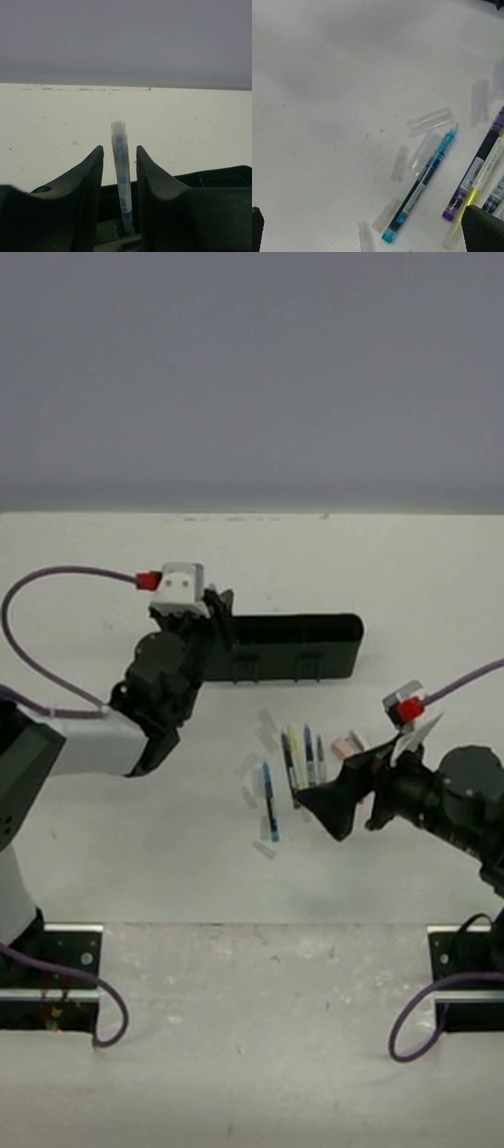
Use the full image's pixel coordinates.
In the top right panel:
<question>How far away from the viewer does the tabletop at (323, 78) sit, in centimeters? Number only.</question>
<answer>42.0</answer>
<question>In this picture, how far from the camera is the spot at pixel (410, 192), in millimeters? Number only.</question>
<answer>312</answer>
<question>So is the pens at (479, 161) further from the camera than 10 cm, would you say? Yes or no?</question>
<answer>Yes</answer>
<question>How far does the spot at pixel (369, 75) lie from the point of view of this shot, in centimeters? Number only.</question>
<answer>39.5</answer>
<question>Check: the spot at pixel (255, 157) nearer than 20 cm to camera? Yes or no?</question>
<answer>No</answer>
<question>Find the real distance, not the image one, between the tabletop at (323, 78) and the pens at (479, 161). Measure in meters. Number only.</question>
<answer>0.208</answer>
